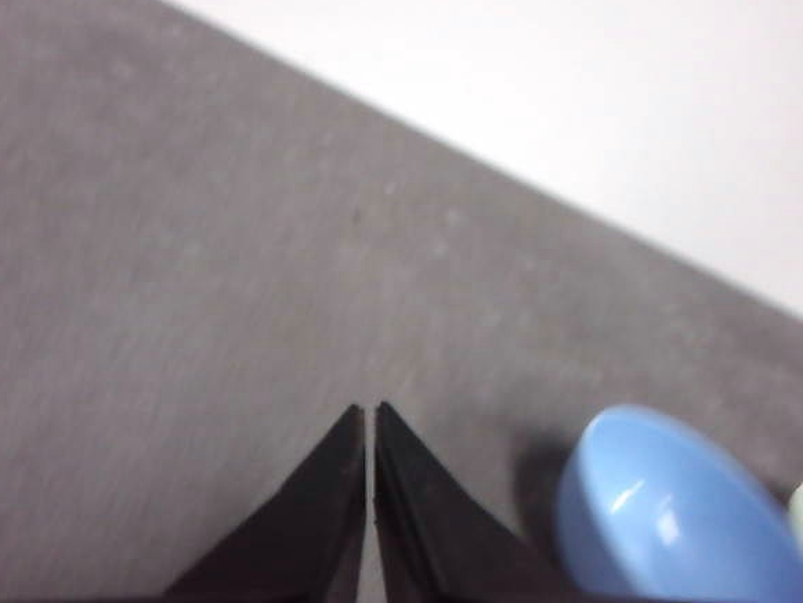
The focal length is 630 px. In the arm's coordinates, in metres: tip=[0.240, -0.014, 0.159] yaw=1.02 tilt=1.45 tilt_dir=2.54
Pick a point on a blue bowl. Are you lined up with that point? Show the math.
Blue bowl: at (672, 512)
Spot straight below the gripper: below the picture
Error right in the picture ≈ 0.226 m
Error up in the picture ≈ 0.146 m
Picture right, in the arm's axes = (cos(yaw), sin(yaw)) = (cos(1.02), sin(1.02)) = (0.523, 0.852)
Picture up, in the arm's axes = (-sin(yaw), cos(yaw)) = (-0.852, 0.523)
Move = error right × picture right + error up × picture up = 0.226 × (0.523, 0.852) + 0.146 × (-0.852, 0.523) = (-0.006, 0.269) m
Goal = tip + move = (0.240, -0.014) + (-0.006, 0.269) = (0.234, 0.255) m
Distance to move = √((-0.006)² + 0.269²) = 0.269 m
Lined up (within 0.02 m)? 0.269 ≥ 0.02, so no
